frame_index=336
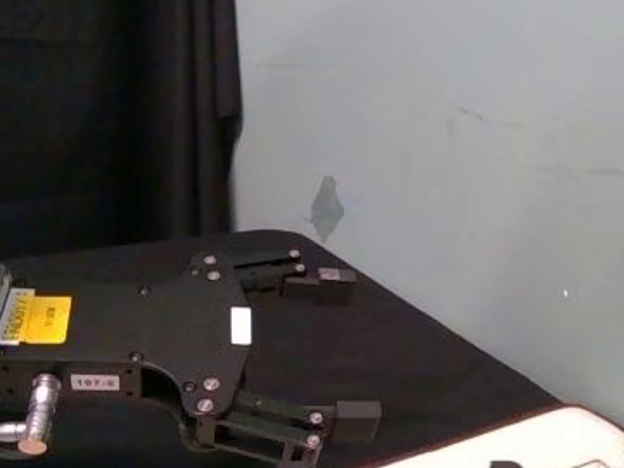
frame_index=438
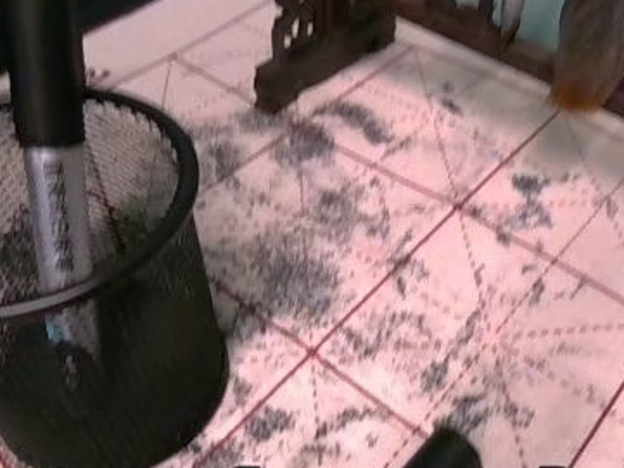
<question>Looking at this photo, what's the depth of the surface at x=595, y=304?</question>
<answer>10.6 in</answer>
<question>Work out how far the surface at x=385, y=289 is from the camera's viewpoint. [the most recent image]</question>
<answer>11.0 in</answer>
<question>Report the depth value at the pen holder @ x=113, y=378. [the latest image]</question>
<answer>7.6 in</answer>
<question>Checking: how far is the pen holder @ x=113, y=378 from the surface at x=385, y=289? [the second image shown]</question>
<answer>4.9 in</answer>
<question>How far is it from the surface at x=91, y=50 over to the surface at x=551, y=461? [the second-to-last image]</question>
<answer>30.3 in</answer>
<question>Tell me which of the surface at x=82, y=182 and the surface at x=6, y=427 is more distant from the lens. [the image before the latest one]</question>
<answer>the surface at x=82, y=182</answer>
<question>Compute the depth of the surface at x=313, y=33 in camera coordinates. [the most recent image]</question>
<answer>14.3 in</answer>
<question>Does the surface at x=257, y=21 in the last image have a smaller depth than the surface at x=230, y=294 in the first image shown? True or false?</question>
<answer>false</answer>
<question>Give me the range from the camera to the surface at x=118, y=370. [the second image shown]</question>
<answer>7.6 in</answer>
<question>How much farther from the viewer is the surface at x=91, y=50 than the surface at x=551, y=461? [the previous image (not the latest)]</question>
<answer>20.3 in</answer>
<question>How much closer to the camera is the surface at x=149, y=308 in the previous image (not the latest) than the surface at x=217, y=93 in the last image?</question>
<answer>3.5 in</answer>
